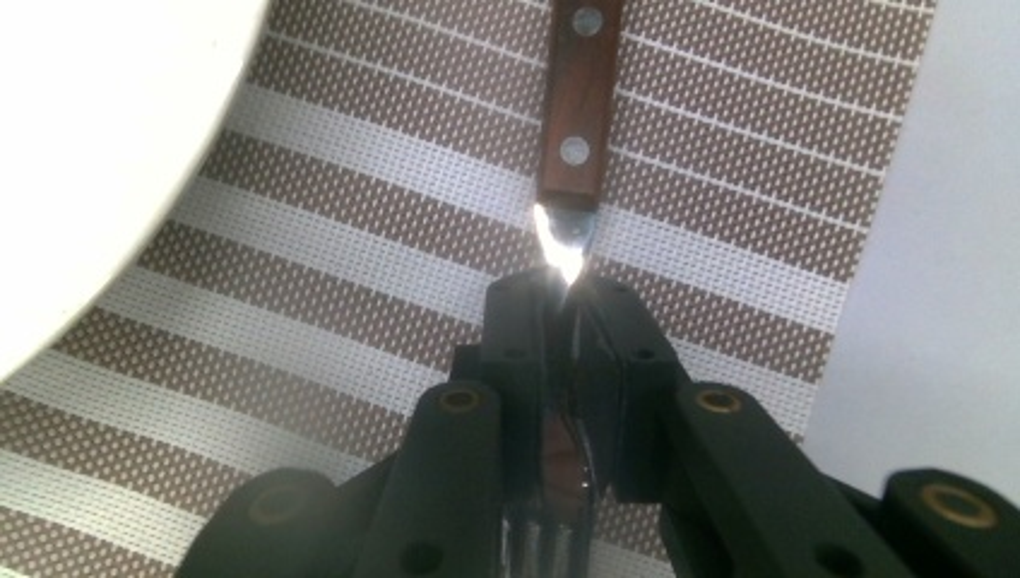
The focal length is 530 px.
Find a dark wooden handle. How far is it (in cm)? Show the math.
Pixel: (561, 174)
Opposite edges: (547, 99), (609, 105)
Span in the image = √((609 - 547)² + (105 - 99)²) = 62 px
Real span ≈ 1.1 cm
Depth = focal length · real span / span in the image = 530 · 1.1 / 62 = 9.4 cm
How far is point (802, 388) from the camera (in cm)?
11.0
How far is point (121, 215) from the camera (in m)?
0.077
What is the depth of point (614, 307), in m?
0.084
